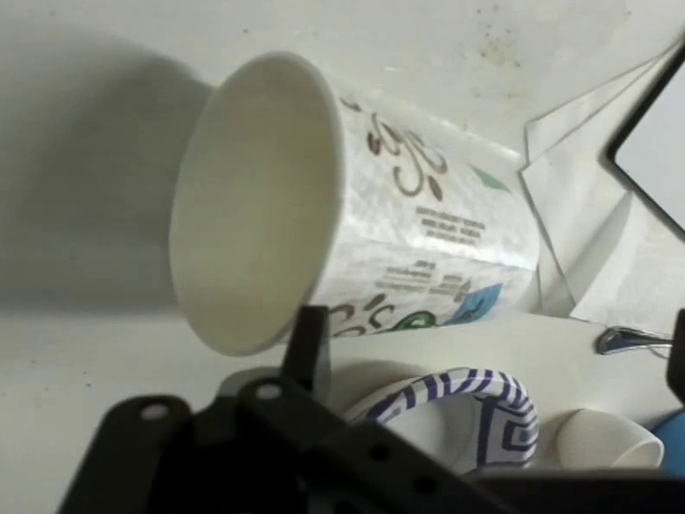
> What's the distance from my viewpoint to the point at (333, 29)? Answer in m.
0.219m
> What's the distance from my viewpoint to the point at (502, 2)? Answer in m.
0.241m
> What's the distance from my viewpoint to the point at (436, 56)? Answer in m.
0.241m
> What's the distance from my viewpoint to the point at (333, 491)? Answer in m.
0.091m
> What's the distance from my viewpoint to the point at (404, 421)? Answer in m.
0.344m
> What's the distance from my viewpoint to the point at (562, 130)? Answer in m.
0.288m
